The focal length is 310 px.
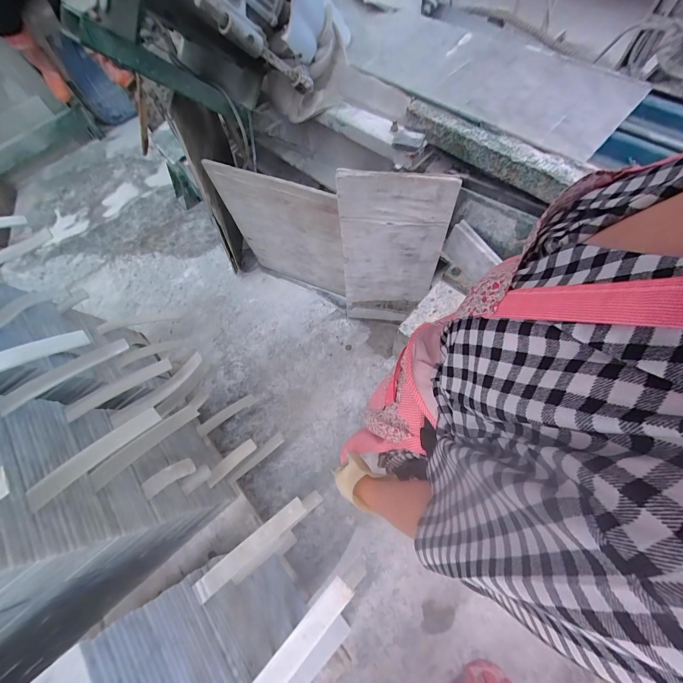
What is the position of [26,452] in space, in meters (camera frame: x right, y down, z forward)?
(-0.519, 0.182, 0.504)

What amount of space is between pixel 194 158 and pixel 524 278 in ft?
3.60

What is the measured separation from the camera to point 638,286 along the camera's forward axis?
140 millimetres

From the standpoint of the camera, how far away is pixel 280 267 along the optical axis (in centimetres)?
144.8

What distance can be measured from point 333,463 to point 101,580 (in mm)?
719

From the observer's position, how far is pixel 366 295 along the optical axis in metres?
1.22

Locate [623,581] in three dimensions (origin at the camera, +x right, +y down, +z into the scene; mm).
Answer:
(97, 82, 105)

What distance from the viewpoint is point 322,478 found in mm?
1147

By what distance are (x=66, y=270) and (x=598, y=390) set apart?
217.1 cm

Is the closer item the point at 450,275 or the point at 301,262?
the point at 450,275

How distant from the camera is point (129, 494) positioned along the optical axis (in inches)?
24.13

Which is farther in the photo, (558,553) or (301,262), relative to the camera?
(301,262)

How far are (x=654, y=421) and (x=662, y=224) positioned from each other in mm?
123

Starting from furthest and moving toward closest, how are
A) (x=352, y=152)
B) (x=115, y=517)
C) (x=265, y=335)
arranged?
1. (x=265, y=335)
2. (x=352, y=152)
3. (x=115, y=517)

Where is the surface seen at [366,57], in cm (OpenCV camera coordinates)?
(6.9, -77.4, 83.5)

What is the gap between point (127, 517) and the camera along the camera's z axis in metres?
0.57

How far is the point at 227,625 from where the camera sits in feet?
1.93

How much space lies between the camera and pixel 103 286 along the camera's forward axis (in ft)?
5.08

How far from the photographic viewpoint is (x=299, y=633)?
471mm

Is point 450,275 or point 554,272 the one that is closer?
point 554,272

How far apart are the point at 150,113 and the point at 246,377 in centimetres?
128.3

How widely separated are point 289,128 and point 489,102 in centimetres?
60.5

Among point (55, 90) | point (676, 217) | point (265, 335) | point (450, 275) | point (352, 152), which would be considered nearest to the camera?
point (676, 217)
